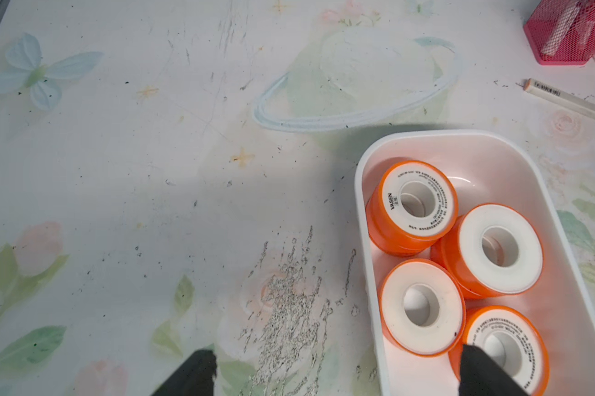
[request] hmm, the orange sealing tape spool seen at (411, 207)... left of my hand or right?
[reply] right
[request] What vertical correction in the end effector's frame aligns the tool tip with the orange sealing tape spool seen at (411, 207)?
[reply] down 6.3 cm
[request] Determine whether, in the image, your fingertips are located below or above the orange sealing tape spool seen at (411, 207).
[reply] below
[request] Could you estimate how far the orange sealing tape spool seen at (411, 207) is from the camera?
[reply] 28.2 cm
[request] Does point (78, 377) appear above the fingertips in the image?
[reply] no
